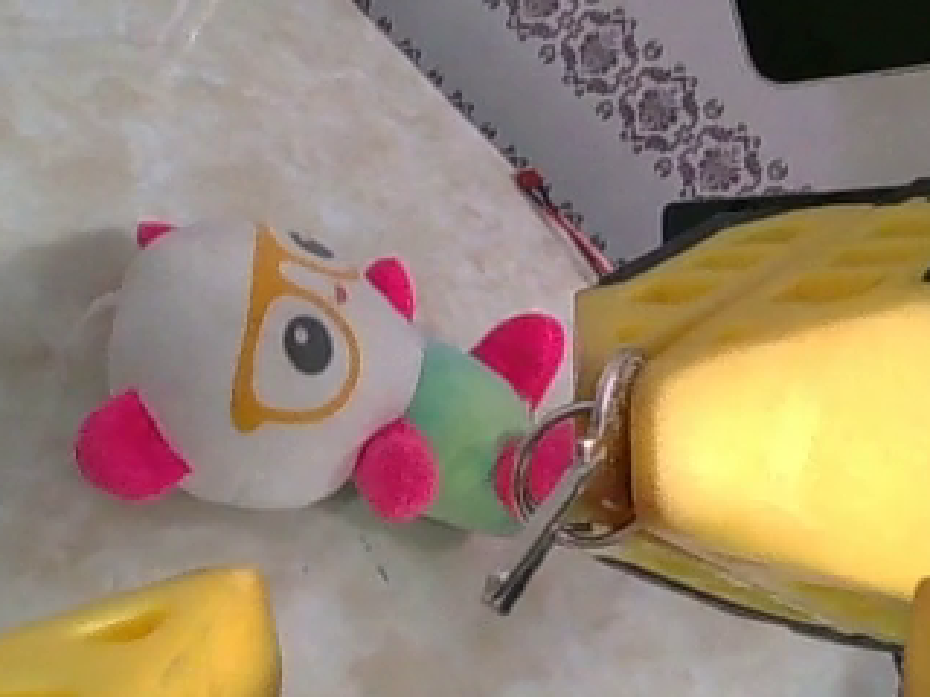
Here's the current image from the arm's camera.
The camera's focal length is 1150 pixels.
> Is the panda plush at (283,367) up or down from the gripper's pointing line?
In the gripper's own frame, the vertical direction toward the panda plush at (283,367) is down.
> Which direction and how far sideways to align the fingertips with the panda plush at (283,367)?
Centering the tool tip on the panda plush at (283,367) calls for a sideways translation of 4.2 inches left.
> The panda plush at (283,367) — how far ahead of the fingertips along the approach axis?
The fingertips would come level with the panda plush at (283,367) after a forward move of 10.3 inches.
